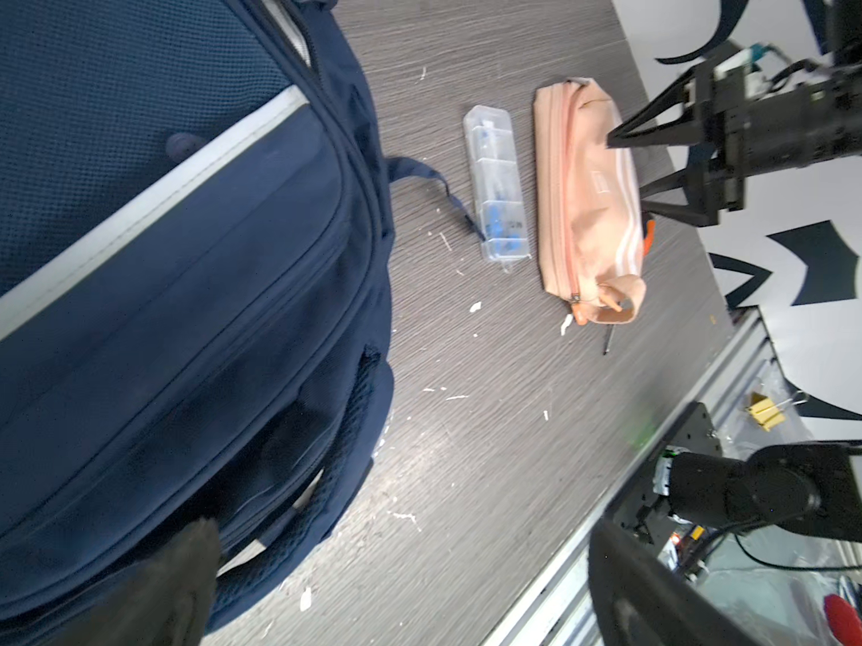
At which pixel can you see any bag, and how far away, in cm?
[102, 297], 14.3 centimetres
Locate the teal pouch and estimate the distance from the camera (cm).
Not found
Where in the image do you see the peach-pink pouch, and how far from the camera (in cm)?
[582, 207], 37.5 centimetres
